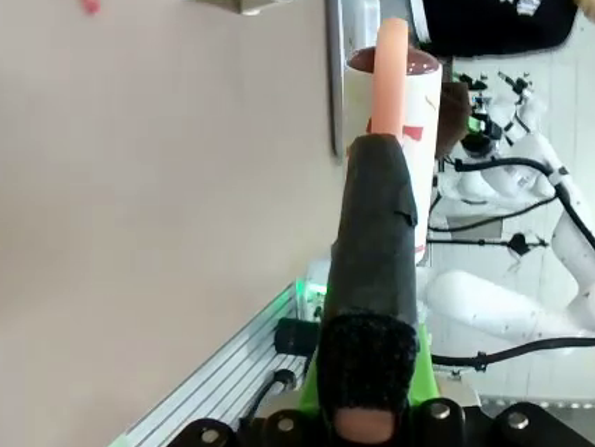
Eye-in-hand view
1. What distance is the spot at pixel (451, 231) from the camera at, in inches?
106.2 inches
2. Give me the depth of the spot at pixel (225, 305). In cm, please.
54.1 centimetres
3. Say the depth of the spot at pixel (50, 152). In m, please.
0.305 metres
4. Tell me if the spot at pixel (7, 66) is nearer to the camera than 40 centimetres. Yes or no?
Yes
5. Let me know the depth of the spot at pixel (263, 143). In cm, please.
60.8 centimetres
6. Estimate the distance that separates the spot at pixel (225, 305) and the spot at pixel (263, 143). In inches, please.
7.9 inches
